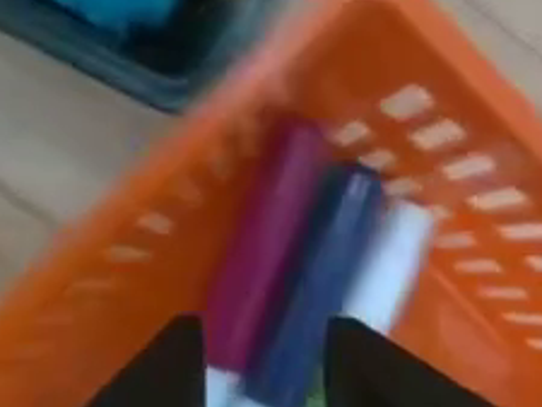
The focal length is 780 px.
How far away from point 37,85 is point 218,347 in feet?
0.226

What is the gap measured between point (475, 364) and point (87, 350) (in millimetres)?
81

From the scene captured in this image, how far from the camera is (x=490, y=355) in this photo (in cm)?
16.8

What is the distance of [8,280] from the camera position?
15.9cm

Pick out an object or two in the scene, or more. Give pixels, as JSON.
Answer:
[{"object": "orange bin", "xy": [514, 242]}]

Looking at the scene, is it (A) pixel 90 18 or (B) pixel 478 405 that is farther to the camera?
(A) pixel 90 18

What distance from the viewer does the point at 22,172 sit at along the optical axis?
159 mm

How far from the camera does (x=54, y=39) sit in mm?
110

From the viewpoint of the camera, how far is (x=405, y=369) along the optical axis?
0.088 m

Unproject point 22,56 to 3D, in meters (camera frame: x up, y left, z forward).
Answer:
(0.031, 0.052, 0.158)

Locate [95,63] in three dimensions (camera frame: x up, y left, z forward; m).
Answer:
(0.020, 0.025, 0.110)

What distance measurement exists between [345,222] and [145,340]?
0.053 meters

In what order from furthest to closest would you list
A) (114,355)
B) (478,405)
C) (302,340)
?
(114,355), (302,340), (478,405)

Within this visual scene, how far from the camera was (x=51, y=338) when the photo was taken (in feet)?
0.510

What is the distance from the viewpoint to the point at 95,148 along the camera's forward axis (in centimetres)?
16.0

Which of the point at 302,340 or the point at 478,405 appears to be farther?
the point at 302,340

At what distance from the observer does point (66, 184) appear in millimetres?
160
